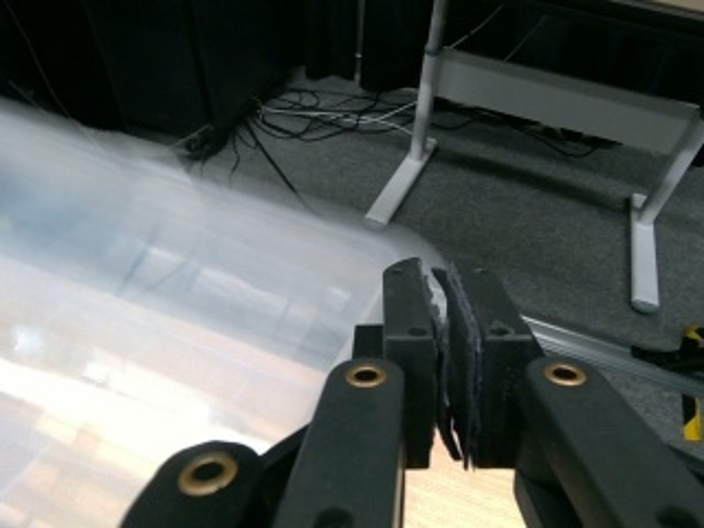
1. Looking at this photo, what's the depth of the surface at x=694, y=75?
approx. 139 centimetres
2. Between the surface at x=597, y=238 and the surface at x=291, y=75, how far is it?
approx. 135 centimetres
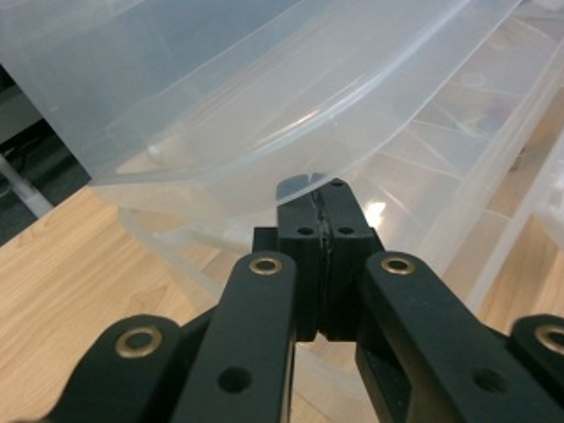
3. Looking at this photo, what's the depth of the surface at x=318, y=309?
approx. 9 centimetres
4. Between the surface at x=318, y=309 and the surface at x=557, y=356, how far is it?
approx. 5 centimetres
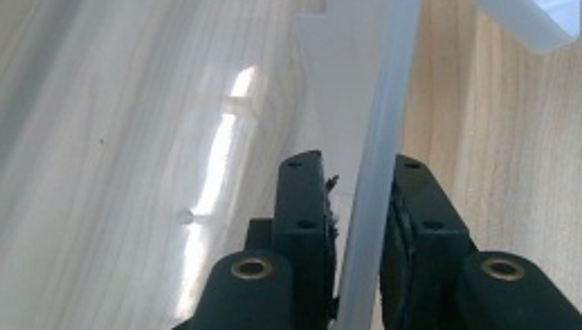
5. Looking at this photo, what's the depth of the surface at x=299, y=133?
approx. 19 centimetres
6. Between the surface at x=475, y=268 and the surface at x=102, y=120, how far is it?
approx. 18 centimetres
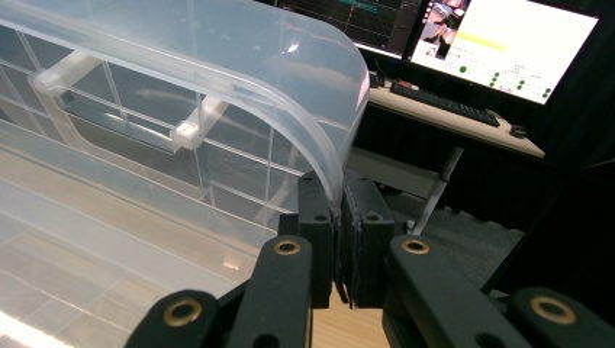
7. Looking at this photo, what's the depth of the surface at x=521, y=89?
approx. 131 centimetres
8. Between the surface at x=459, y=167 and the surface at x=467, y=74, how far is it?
approx. 78 centimetres
